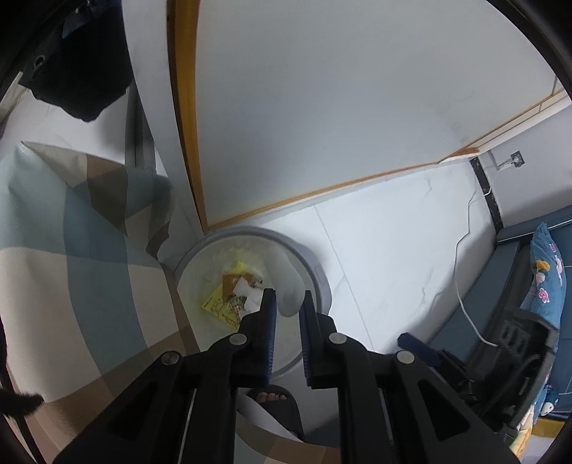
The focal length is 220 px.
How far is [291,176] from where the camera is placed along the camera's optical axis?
0.983 ft

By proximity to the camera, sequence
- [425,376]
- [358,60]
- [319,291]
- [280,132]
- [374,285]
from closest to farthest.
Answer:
[425,376] < [358,60] < [280,132] < [319,291] < [374,285]

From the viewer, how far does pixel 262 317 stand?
9.6cm

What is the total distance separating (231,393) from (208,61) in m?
0.141

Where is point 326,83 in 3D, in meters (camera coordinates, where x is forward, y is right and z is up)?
(0.128, 0.030, 0.117)

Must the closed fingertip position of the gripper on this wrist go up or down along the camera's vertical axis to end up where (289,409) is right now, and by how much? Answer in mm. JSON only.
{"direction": "down", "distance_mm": 321}

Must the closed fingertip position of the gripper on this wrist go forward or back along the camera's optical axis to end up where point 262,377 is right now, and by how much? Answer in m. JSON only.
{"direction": "back", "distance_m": 0.066}

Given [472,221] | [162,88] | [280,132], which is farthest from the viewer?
[472,221]

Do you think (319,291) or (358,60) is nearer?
(358,60)

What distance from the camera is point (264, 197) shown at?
1.107 feet

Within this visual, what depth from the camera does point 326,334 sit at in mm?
84

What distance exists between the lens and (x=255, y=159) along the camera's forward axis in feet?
0.684

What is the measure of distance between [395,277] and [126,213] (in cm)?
65.5

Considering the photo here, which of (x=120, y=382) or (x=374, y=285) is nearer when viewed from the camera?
(x=120, y=382)

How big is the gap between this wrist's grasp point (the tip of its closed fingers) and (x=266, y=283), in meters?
0.299

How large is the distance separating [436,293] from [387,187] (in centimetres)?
41.7

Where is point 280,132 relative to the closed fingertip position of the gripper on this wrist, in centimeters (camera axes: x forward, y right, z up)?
(4.6, -0.4, 13.2)

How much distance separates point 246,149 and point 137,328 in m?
0.168

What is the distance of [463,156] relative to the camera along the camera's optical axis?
2.543 feet

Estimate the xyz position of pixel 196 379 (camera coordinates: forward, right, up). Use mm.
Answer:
(62, -31, -48)

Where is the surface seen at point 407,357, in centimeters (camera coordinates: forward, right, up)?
(6.3, 4.4, -4.1)

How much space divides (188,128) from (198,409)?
0.150 meters

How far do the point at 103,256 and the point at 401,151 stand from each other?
47.2 centimetres

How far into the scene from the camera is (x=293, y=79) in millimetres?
115

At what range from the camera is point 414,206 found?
0.671 meters

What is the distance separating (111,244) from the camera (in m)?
0.112

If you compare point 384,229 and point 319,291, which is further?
point 384,229
